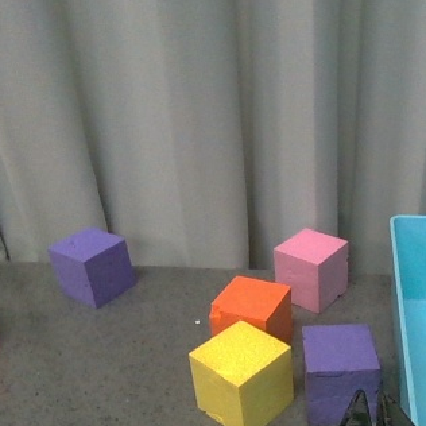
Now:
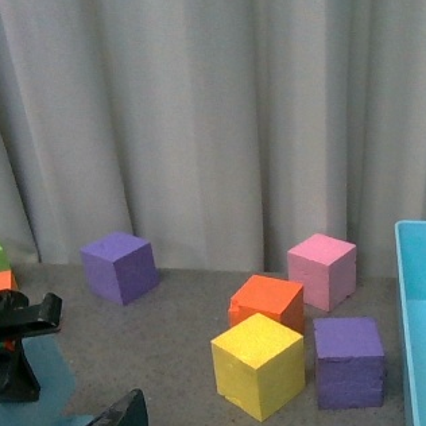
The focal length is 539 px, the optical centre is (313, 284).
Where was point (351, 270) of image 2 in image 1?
[342, 267]
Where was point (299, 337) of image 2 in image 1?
[286, 348]
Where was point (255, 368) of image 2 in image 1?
[237, 385]
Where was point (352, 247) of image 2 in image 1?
[344, 243]
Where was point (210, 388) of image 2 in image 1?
[190, 403]
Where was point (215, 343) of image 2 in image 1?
[193, 356]
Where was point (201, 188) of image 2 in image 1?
[180, 180]
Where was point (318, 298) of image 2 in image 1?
[308, 299]
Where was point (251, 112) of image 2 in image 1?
[233, 97]
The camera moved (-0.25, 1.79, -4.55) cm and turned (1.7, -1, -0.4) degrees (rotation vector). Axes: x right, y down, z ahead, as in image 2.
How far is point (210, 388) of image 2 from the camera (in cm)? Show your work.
Match in image 1: (190, 403)
Lens distortion: small
With the camera's turn undone = (190, 403) rotated by (-1.7, 1, 0.4) degrees = (198, 419)
Disparity in y = 419 − 388 = 31 px
Pixels from centre = 419 − 284 = 135 px
Depth = (focal length × move down − pixels from centre × move ahead) ÷ disparity = (539 × 1.79 − 135 × (-4.55)) ÷ 31 = (964.81 − (-614.25)) ÷ 31 = 1579.06 ÷ 31 = 50.9 cm
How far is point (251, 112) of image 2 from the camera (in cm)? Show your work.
Match in image 1: (233, 97)
Lens distortion: small
With the camera's turn undone = (233, 97) rotated by (-1.7, 1, 0.4) degrees = (245, 115)
Disparity in x = 245 − 251 = -6 px, too small to triangulate
Estimated depth ≈ 63.3 cm
